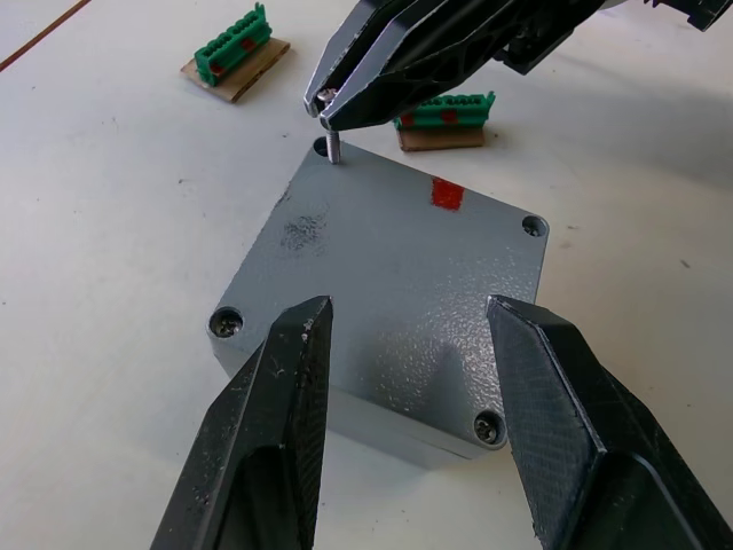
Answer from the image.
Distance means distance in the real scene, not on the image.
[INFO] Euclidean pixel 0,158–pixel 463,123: 20 cm
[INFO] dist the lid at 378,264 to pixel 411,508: 8 cm
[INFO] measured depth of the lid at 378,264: 12 cm
